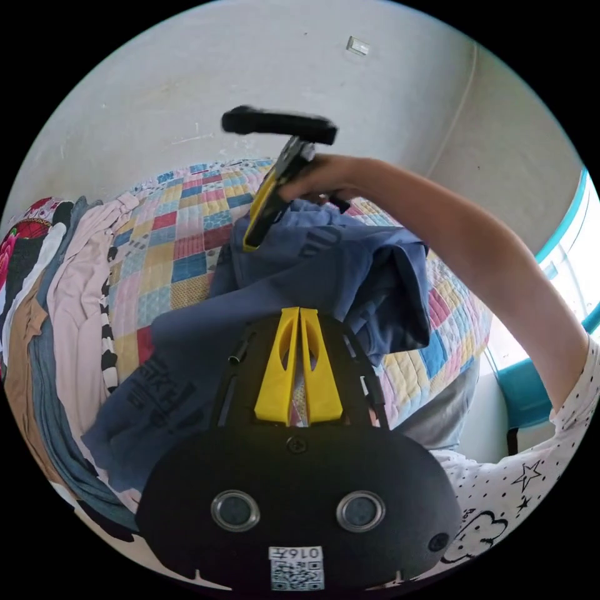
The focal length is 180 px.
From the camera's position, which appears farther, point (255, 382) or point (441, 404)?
point (441, 404)

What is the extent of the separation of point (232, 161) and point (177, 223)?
16.97 inches

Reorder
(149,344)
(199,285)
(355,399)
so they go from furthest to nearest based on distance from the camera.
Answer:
(199,285) → (149,344) → (355,399)

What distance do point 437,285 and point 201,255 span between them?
0.513m

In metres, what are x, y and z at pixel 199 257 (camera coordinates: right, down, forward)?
(-0.203, -0.094, 0.304)

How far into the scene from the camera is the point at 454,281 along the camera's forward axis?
0.354m

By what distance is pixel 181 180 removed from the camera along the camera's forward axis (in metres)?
0.468

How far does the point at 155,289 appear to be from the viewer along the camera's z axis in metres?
0.256

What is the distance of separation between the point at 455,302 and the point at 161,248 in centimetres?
68.1

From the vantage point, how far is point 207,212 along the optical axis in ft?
1.246

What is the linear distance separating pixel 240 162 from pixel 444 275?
82.2 centimetres

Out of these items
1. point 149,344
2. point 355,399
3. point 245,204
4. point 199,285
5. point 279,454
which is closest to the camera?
point 279,454

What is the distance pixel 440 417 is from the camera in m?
0.309

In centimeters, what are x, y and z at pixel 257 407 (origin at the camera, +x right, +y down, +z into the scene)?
(-1.8, 4.0, 6.2)

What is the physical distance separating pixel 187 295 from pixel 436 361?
1.492 feet

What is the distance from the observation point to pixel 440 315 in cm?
29.4

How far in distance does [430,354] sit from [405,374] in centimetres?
7.2

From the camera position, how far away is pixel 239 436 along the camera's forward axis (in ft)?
0.153

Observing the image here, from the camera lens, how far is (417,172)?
37.28 inches

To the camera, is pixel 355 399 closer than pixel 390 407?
Yes

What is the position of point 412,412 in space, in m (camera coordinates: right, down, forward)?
(0.191, 0.186, 0.238)

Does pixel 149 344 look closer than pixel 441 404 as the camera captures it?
Yes

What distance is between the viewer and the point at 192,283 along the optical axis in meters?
0.273
